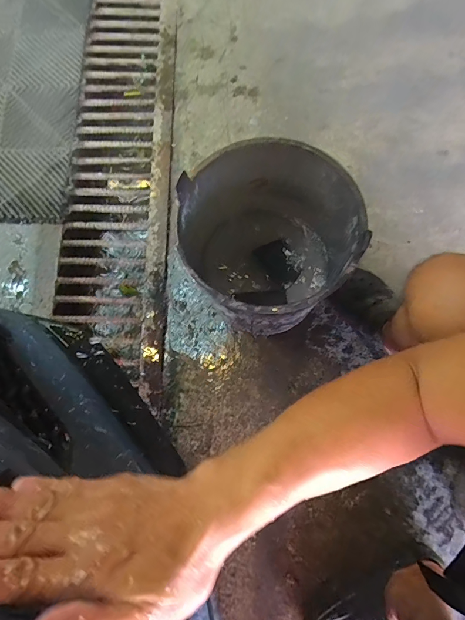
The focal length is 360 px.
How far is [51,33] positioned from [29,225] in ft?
1.982

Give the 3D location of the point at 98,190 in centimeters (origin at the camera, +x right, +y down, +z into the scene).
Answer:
(-35.1, -31.4, 94.3)

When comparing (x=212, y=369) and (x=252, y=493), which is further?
(x=212, y=369)

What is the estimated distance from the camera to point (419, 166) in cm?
93.0

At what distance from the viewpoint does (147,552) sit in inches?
8.95

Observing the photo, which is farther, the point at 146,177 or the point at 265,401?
the point at 146,177

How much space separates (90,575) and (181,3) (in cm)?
139.4

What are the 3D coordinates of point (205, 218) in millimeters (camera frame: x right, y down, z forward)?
(-59, -203, 798)

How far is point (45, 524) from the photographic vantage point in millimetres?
233

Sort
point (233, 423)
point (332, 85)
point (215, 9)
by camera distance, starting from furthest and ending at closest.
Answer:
point (215, 9)
point (332, 85)
point (233, 423)

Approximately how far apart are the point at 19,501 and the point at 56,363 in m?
0.347

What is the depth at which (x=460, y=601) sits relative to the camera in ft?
1.391

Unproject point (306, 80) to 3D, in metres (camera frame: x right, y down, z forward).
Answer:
(0.199, -0.615, 0.964)

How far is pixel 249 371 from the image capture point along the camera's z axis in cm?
78.6

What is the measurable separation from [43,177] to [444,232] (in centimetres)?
101.4

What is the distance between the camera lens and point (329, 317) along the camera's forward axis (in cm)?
80.2

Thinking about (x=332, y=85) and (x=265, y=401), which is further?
(x=332, y=85)

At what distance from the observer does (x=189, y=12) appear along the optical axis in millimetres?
1068

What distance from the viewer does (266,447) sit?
27.8 centimetres

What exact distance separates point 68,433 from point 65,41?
43.20 inches

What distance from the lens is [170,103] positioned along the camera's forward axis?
38.43 inches

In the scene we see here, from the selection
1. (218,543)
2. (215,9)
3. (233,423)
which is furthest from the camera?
(215,9)

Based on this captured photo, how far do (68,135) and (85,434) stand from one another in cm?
79.7
